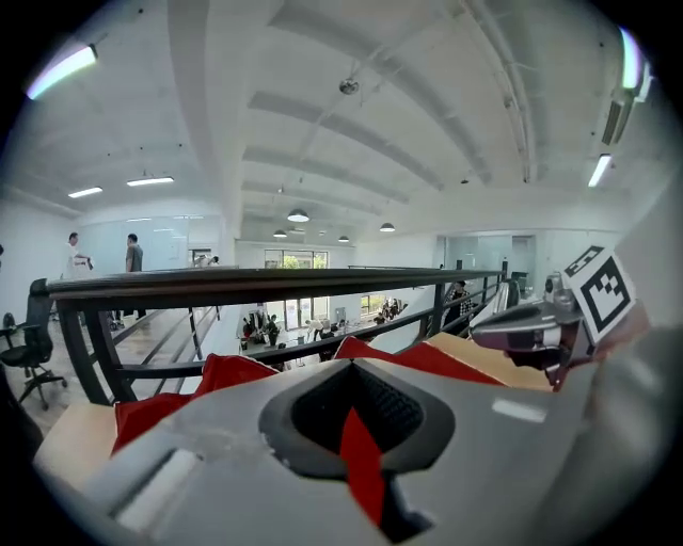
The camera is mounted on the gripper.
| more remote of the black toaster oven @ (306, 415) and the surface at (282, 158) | No black toaster oven visible. |
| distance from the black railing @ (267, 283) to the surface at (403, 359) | 0.4 m. |
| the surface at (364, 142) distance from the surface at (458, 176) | 3.0 m. |
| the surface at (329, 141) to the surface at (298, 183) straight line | 1.9 m. |
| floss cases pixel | Not in the image. |
